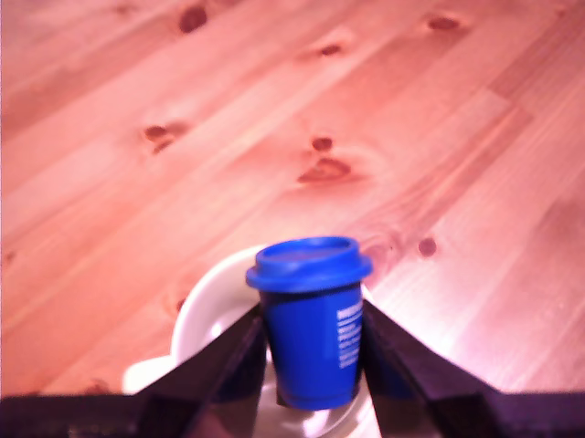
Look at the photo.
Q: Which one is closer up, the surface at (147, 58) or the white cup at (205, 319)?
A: The white cup at (205, 319).
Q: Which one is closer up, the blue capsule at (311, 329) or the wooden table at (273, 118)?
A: The blue capsule.
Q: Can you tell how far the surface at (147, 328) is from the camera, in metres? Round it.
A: 0.25m.
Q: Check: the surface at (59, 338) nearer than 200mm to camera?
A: Nope.
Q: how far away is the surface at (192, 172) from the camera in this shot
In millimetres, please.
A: 305mm.
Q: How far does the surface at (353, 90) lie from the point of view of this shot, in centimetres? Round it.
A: 34cm.
